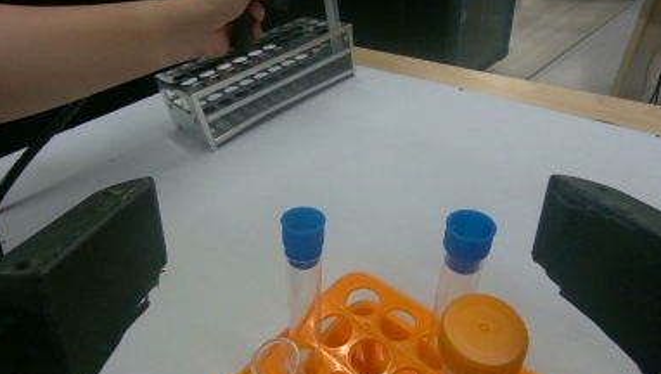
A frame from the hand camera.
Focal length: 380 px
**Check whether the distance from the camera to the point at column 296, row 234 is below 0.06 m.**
No.

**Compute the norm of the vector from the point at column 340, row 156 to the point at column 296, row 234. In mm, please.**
269 mm.

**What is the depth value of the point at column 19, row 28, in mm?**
288 mm.

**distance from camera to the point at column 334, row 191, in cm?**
35.1 cm.

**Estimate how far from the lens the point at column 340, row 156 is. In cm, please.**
39.5 cm.

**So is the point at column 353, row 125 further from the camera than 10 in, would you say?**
Yes.

